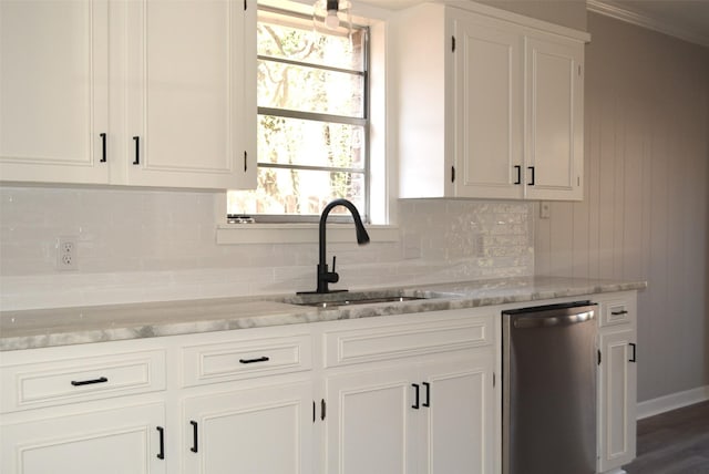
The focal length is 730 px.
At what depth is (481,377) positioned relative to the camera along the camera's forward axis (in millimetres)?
2984

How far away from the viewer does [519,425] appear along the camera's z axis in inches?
121

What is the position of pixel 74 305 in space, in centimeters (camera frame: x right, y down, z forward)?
(-99, 24, 259)

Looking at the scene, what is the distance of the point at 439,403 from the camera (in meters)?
2.83

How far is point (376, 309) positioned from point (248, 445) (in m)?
0.64

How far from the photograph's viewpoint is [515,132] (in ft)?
11.7

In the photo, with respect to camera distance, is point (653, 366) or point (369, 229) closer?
point (369, 229)

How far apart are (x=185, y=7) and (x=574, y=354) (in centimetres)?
219

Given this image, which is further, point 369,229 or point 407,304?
point 369,229

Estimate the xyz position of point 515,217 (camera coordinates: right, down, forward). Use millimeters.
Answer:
(903, -109, 4094)

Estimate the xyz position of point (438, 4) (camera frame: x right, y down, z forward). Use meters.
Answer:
(0.38, -1.05, 3.32)

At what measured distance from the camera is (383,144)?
11.6 ft

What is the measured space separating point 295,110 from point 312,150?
20 centimetres

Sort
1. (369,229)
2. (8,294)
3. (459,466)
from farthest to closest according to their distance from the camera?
1. (369,229)
2. (459,466)
3. (8,294)

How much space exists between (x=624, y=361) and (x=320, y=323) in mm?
1861

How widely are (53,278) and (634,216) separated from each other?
12.3 feet

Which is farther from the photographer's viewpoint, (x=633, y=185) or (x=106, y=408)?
(x=633, y=185)

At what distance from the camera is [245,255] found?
9.94ft

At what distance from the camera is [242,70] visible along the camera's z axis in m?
2.64

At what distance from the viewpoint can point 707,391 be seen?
17.9 ft

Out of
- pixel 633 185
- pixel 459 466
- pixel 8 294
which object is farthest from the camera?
pixel 633 185

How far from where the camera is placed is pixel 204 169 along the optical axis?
101 inches

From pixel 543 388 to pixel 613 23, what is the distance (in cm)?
264
